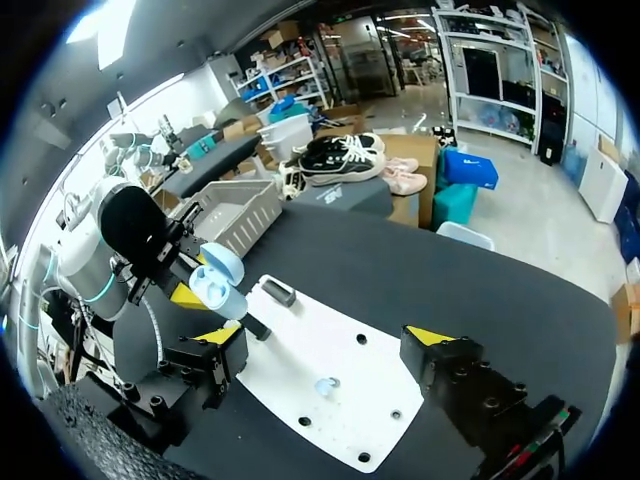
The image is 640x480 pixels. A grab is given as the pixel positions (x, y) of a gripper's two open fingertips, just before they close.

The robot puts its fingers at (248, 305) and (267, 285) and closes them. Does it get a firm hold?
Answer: No

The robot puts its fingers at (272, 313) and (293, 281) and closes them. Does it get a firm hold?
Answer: Yes

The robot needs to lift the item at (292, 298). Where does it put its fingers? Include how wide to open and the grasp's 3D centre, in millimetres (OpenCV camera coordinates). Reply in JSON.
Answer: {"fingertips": [[273, 308], [290, 285]], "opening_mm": 42, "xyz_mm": [-62, 67, 301]}

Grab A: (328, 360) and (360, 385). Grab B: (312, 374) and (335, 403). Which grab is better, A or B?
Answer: B

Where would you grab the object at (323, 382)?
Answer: [[315, 375], [339, 394]]

